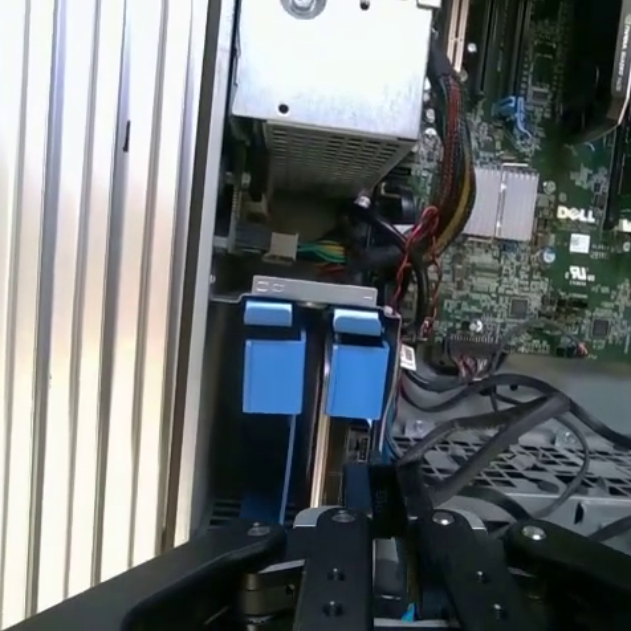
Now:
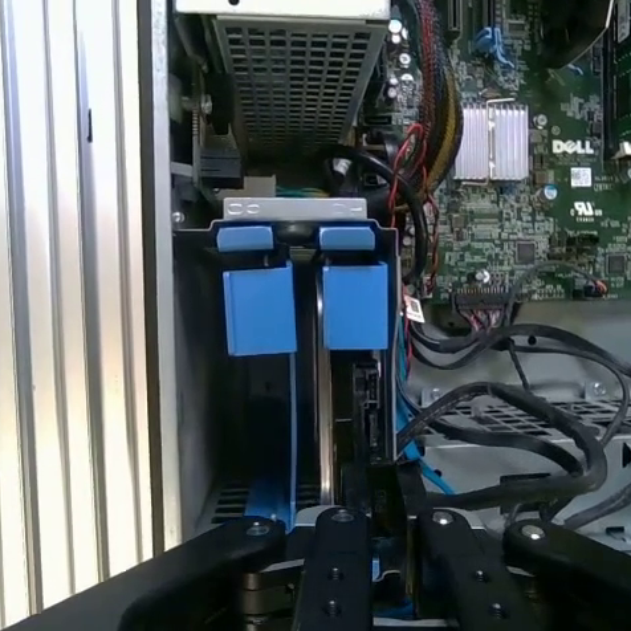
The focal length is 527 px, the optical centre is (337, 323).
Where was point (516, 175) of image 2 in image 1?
[519, 236]
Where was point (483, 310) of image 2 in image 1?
[472, 357]
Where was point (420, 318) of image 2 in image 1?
[413, 366]
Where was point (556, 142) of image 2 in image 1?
[561, 208]
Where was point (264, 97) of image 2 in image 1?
[297, 163]
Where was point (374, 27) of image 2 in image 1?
[404, 143]
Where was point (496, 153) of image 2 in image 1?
[504, 213]
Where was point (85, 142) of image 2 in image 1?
[121, 151]
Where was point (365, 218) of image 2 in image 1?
[374, 305]
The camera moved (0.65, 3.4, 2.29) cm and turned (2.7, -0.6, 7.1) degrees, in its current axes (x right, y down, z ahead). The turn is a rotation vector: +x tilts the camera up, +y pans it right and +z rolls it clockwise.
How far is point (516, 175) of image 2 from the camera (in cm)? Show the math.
Match in image 1: (519, 236)
Lens distortion: small
Corrected for the turn = (519, 236) rotated by (-2.7, 0.6, -7.1) degrees = (513, 239)
Disparity in y = 239 - 175 = 64 px
Pixels from centre = 239 - 323 = -84 px
Depth = (focal length * move down - pixels from centre * move ahead) / disparity = (527 * 3.4 - (-84) * 2.29) / 64 = (1791.8 - (-192.36)) / 64 = 1984.16 / 64 = 31.0 cm
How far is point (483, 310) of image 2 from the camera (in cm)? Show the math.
Match in image 1: (472, 357)
Lens distortion: small
Corrected for the turn = (472, 357) rotated by (-2.7, 0.6, -7.1) degrees = (483, 365)
Disparity in y = 365 - 310 = 55 px
Pixels from centre = 365 - 323 = 42 px
Depth = (focal length * move down - pixels from centre * move ahead) / disparity = (527 * 3.4 - 42 * 2.29) / 55 = (1791.8 - 96.18) / 55 = 1695.62 / 55 = 30.8 cm
